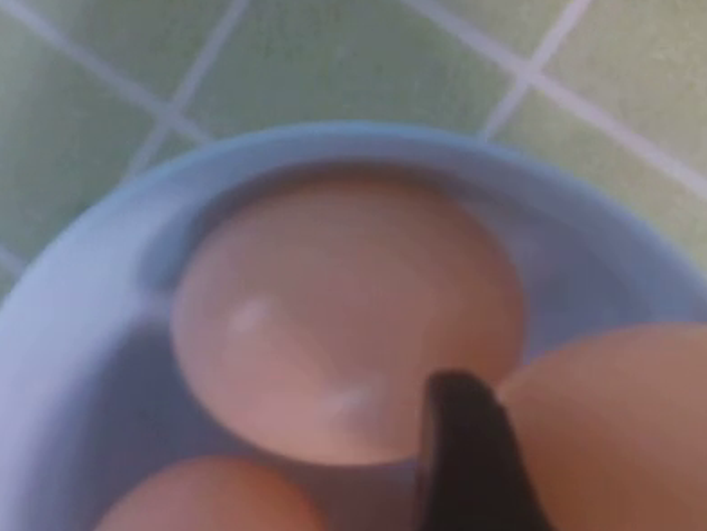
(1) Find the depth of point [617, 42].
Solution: 18.2 centimetres.
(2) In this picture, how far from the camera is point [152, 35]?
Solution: 19.4 centimetres.
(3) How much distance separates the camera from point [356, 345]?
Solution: 15.7 centimetres.
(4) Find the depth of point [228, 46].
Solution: 19.2 centimetres.
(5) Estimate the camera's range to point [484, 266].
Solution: 16.4 centimetres.
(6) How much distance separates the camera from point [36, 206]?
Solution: 20.2 centimetres.
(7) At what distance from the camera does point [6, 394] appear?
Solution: 18.1 centimetres.
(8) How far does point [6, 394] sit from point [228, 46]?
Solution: 7.2 centimetres.
